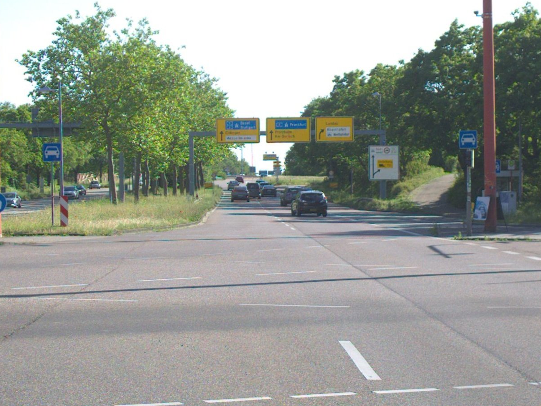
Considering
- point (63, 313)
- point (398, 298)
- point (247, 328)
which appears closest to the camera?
point (247, 328)

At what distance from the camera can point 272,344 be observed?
15.4 m

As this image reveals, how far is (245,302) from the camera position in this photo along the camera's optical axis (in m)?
20.7

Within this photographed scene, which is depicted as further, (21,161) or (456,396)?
(21,161)

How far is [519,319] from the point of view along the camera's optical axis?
1840cm

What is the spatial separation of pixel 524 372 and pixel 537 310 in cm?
651

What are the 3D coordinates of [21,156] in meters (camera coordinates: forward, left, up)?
(43.51, 7.07, 1.33)

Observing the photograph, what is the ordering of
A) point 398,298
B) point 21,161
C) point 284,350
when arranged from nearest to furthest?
point 284,350 → point 398,298 → point 21,161

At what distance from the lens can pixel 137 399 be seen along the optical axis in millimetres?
11420

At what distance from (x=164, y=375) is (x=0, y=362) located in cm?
170

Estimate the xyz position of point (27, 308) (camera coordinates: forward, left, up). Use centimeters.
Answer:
(1946, 309, -134)

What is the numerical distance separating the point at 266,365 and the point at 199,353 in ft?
3.69

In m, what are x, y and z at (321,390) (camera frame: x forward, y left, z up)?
(12.08, -0.40, -1.46)

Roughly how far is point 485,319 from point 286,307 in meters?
2.66

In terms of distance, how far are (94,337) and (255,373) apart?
3270 millimetres

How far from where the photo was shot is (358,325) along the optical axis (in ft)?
57.0

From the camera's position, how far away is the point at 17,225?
49037 mm

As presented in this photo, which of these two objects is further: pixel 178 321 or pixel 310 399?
pixel 178 321

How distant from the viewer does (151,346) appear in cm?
1509

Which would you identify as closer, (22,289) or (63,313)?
(63,313)

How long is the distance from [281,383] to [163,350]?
2.52 meters

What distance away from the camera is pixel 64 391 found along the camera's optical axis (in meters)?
11.8

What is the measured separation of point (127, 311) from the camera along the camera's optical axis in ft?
62.4
